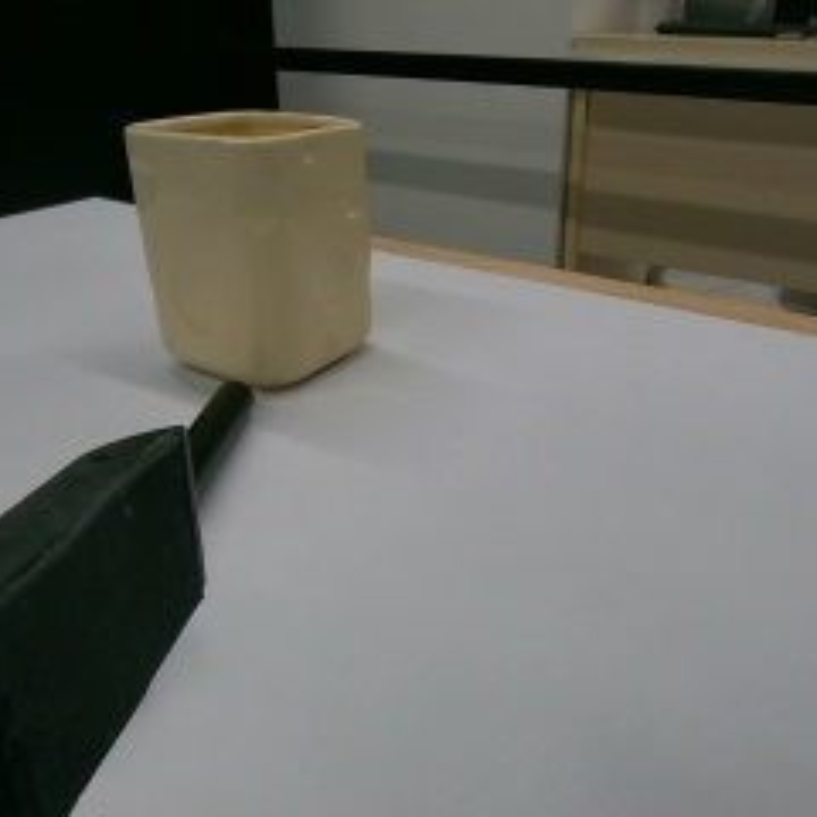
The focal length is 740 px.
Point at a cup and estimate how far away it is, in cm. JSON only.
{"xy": [250, 178], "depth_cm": 28.6}
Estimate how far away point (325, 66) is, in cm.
129.8
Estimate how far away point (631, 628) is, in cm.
20.9
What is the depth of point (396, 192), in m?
1.71
